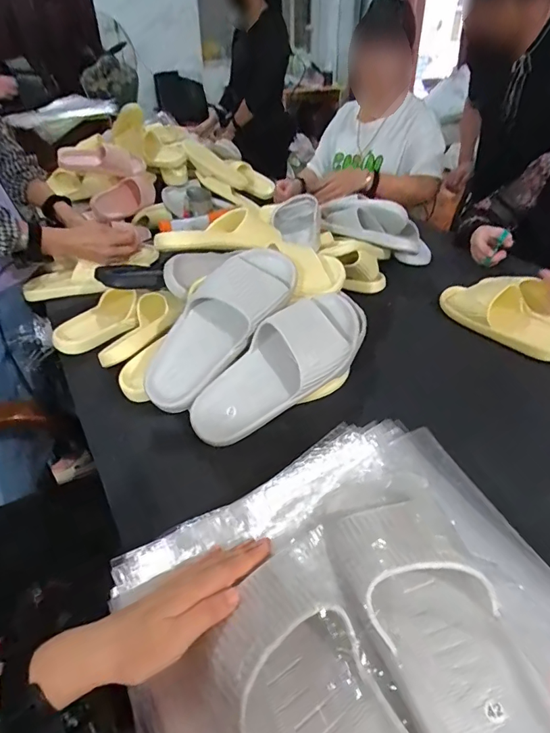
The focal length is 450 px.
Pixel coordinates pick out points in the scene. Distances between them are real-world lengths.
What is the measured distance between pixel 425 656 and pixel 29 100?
220.7cm

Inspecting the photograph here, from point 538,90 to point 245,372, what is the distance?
139.4cm

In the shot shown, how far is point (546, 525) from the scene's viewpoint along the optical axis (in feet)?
1.591

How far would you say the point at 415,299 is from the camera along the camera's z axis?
35.42 inches

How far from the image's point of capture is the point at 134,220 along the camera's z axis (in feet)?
4.721

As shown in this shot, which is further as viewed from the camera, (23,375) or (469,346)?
(23,375)

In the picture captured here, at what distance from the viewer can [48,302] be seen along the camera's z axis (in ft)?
3.090

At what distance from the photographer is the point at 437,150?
4.739 feet

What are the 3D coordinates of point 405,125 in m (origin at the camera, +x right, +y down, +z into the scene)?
(0.426, -0.786, 1.465)

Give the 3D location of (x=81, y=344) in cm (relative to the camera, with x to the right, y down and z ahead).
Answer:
(-32.7, -3.7, 75.9)

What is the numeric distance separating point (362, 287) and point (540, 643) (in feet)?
2.210

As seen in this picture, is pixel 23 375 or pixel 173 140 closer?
pixel 23 375

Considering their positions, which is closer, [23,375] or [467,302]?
[467,302]

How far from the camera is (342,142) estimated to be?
167.5 cm

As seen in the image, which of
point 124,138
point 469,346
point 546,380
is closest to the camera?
point 546,380

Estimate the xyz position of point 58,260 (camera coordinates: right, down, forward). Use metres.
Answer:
(-0.469, -0.231, 0.973)

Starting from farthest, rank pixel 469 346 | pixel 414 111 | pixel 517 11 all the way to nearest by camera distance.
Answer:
pixel 414 111 → pixel 517 11 → pixel 469 346

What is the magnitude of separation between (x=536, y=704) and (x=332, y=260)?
0.608 m

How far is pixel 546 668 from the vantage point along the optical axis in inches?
12.82

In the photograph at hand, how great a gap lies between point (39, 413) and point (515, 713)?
36.02 inches

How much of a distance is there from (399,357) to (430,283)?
294 millimetres

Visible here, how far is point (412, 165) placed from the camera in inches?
57.73

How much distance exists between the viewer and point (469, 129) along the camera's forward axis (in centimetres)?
162.7
